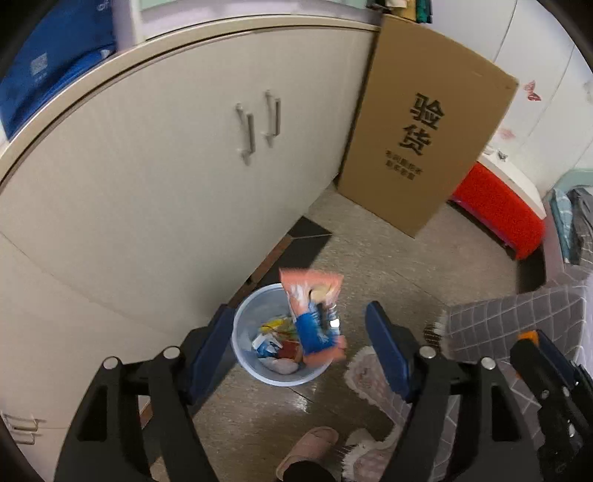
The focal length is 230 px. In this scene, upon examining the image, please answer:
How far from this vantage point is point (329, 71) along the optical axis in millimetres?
407

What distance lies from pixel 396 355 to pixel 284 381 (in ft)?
1.447

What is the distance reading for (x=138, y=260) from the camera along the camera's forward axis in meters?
0.273

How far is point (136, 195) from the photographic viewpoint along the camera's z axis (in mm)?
219

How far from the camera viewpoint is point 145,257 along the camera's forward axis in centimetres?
28.6

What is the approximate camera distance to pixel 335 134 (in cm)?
68.3

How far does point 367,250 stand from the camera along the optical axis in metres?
0.893

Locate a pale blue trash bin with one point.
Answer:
(252,365)

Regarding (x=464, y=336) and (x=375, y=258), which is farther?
(x=375, y=258)

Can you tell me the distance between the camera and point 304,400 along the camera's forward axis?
23.95 inches

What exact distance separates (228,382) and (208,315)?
236mm

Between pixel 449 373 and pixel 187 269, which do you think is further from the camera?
pixel 187 269

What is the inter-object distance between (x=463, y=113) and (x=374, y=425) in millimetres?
1024

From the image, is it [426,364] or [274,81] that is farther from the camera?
[274,81]

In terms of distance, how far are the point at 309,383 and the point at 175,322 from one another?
450 millimetres

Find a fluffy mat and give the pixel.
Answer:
(370, 374)

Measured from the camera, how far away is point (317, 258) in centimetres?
85.7

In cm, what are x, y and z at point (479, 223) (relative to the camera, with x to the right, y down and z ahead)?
(108.3, -14.4, 104.6)

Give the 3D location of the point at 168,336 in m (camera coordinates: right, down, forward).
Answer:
(-0.310, 0.212, 0.453)
